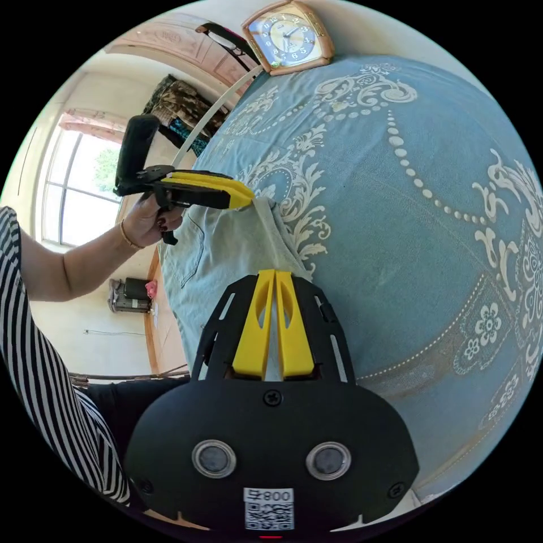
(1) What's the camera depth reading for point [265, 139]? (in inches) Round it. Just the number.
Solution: 13
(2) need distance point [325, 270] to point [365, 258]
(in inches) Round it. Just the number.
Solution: 2
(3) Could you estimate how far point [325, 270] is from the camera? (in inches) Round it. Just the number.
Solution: 8
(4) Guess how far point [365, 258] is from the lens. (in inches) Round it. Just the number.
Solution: 6
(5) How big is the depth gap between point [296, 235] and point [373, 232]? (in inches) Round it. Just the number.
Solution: 3
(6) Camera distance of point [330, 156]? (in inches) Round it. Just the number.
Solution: 8
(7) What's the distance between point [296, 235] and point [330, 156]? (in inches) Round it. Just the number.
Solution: 6
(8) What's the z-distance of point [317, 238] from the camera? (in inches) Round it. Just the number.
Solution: 8
